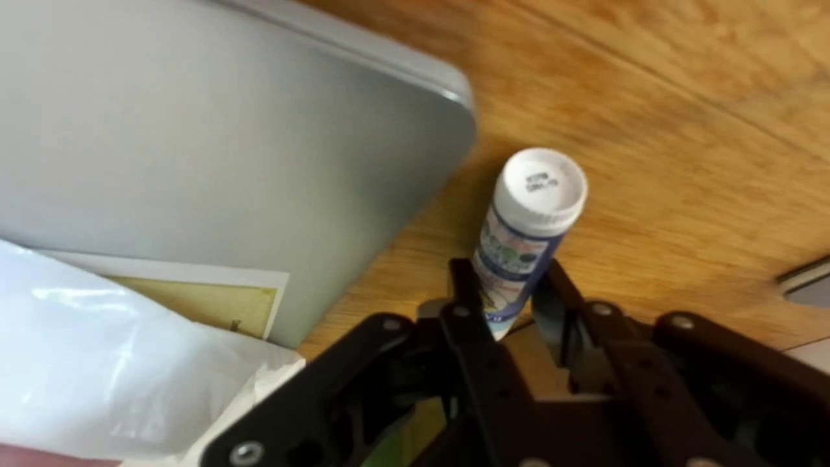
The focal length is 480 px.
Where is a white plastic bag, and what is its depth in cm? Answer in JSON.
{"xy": [116, 369], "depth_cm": 12.5}
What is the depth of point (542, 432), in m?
0.076
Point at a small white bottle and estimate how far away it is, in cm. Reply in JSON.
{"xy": [541, 195], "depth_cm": 11.3}
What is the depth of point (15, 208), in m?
0.112
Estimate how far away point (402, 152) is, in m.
0.108
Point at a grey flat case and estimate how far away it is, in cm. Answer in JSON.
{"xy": [227, 150], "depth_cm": 10.2}
